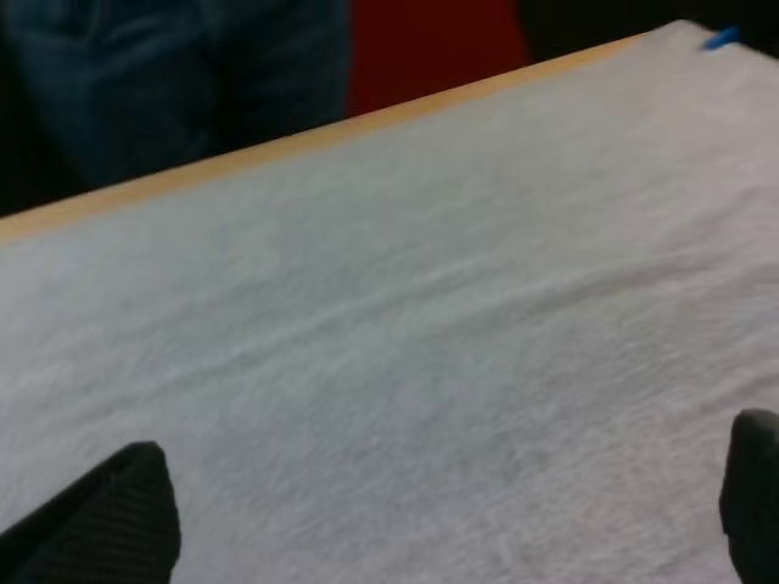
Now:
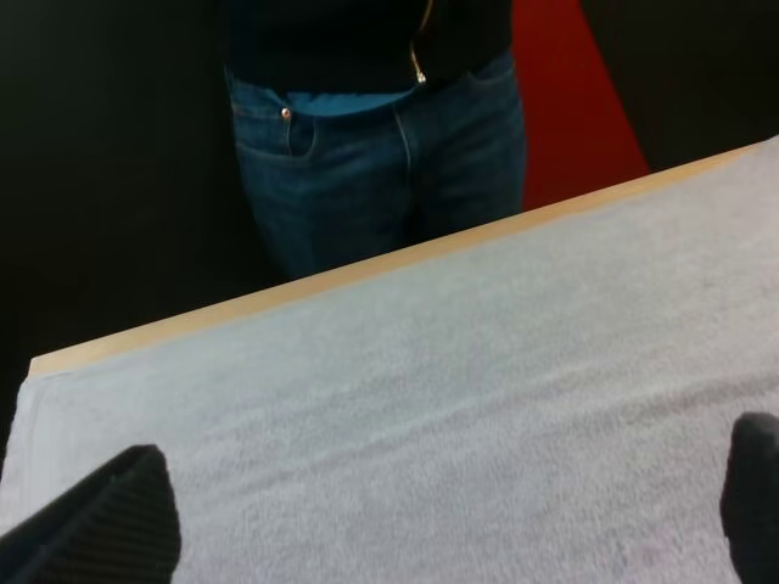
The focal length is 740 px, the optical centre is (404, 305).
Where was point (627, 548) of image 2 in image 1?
[518, 452]
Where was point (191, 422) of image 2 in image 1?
[15, 344]
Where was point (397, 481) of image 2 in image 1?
[263, 397]
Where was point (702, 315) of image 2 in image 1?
[592, 206]
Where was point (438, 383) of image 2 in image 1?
[310, 288]
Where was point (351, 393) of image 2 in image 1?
[209, 303]
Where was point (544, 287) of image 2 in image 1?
[426, 182]
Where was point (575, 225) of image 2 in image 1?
[458, 116]
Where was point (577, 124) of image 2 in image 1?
[458, 15]
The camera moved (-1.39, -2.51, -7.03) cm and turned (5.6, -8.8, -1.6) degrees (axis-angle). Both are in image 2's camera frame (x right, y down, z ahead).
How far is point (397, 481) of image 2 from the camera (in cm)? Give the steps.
Match in image 1: (263, 397)
Lens distortion: small
Corrected for the turn = (263, 397) rotated by (-5.6, 8.8, 1.6) degrees = (374, 467)
Disparity in x = 374 − 397 = -23 px
Pixels from centre = 374 − 404 = -30 px
Depth = (focal length × move right − pixels from centre × move ahead) / disparity = (740 × (-1.39) − (-30) × (-7.03)) / (-23) = (-1028.6 − 210.9) / (-23) = -1239.5 / (-23) = 53.9 cm
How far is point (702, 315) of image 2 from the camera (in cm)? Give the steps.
Match in image 1: (592, 206)
Lens distortion: small
Corrected for the turn = (592, 206) rotated by (-5.6, 8.8, 1.6) degrees = (719, 283)
Disparity in y = 283 − 315 = -32 px
Pixels from centre = 283 − 305 = -22 px
Depth = (focal length × move down − pixels from centre × move ahead) / disparity = (740 × (-2.51) − (-22) × (-7.03)) / (-32) = (-1857.4 − 154.66) / (-32) = -2012.06 / (-32) = 62.9 cm
